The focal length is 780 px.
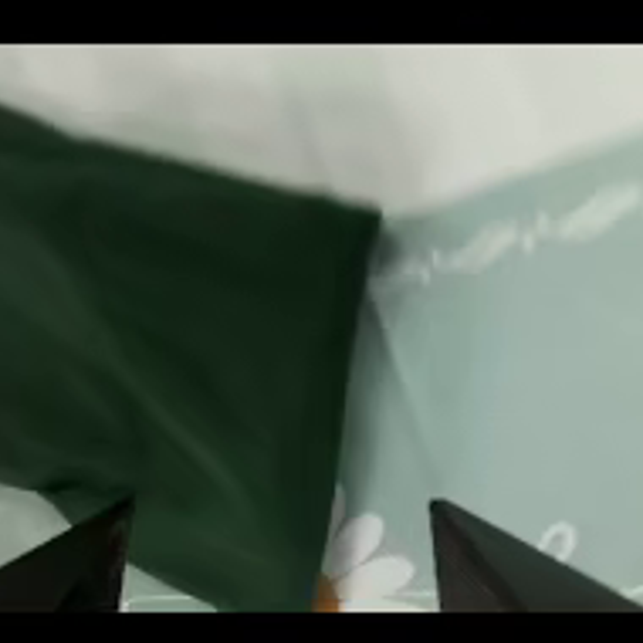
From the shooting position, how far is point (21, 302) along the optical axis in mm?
343

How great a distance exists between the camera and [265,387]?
0.292m

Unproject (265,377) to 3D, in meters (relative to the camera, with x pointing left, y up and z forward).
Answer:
(0.021, -0.021, 0.291)

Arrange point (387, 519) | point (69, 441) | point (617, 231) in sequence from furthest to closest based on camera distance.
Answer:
point (69, 441) > point (387, 519) > point (617, 231)

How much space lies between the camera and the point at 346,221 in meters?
0.264

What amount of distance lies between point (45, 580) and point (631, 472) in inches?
6.54

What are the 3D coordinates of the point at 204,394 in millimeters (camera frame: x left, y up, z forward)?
(46, -29, 304)

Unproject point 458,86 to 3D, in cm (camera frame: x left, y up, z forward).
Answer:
(-4.0, 6.9, 23.7)

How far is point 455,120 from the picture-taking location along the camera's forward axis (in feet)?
0.784

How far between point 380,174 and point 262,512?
140mm

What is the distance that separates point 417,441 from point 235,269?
0.091 meters

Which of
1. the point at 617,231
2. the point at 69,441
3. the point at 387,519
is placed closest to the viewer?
the point at 617,231

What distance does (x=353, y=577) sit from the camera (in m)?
0.297

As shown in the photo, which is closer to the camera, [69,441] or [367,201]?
[367,201]

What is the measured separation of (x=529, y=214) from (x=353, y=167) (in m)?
0.061

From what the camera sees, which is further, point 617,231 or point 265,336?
point 265,336

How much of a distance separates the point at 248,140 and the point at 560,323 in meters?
0.126

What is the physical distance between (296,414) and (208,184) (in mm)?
92

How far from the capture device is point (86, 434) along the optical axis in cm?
34.7

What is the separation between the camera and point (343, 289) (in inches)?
10.60

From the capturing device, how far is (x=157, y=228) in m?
0.299

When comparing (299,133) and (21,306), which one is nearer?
(299,133)

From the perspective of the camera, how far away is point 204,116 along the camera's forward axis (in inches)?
11.39
